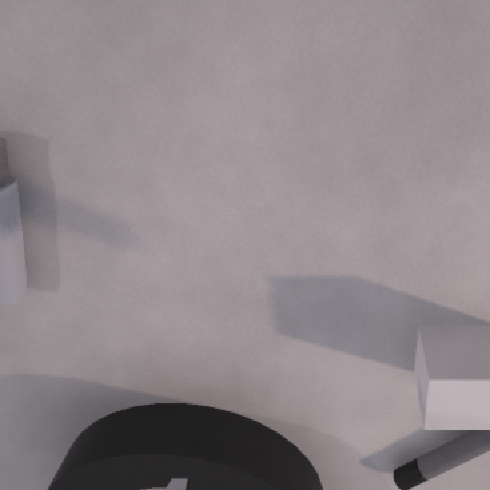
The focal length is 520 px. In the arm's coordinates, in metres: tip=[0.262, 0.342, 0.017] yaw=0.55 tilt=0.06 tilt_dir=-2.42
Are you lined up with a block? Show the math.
Block: pixel (463, 378)
Where the gripper would land: (346, 341)
Error right in the image ≈ 0.034 m
Error up in the image ≈ 0.009 m (as if seen from straight overhead; perspective puts the point's pixel below the landing spot)
Image right, in the arm's axes = (cos(yaw), sin(yaw)) = (cos(0.55), sin(0.55)) = (0.853, 0.523)
Image up, in the arm's axes = (-sin(yaw), cos(yaw)) = (-0.523, 0.853)
Move = error right · image right + error up · image up = 0.034 · (0.853, 0.523) + 0.009 · (-0.523, 0.853) = (0.024, 0.025) m
Target = tip + move = (0.262, 0.342) + (0.024, 0.025) = (0.286, 0.367) m
Distance to move = √(0.024² + 0.025²) = 0.035 m
Lined up (within 0.02 m)? 0.035 ≥ 0.02, so no
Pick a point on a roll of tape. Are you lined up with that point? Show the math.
Roll of tape: pixel (214, 467)
Where the gripper would land: (346, 341)
Error right in the image ≈ -0.045 m
Error up in the image ≈ -0.039 m
Image right, in the arm's axes = (cos(yaw), sin(yaw)) = (cos(0.55), sin(0.55)) = (0.853, 0.523)
Image up, in the arm's axes = (-sin(yaw), cos(yaw)) = (-0.523, 0.853)
Move = error right · image right + error up · image up = -0.045 · (0.853, 0.523) + (-0.039) · (-0.523, 0.853) = (-0.018, -0.057) m
Target = tip + move = (0.262, 0.342) + (-0.018, -0.057) = (0.244, 0.285) m
Distance to move = √((-0.018)² + (-0.057)²) = 0.060 m
Lined up (within 0.02 m)? 0.060 ≥ 0.02, so no
